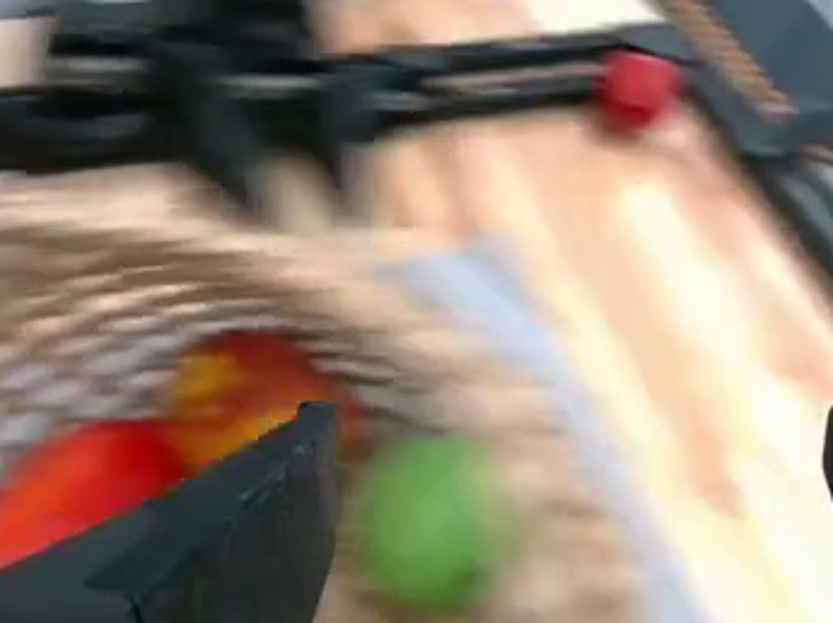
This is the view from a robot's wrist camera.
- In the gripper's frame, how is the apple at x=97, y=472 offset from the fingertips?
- 18.7 cm to the left, 12.5 cm down, 18.1 cm forward
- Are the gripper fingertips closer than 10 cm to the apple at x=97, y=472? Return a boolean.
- False
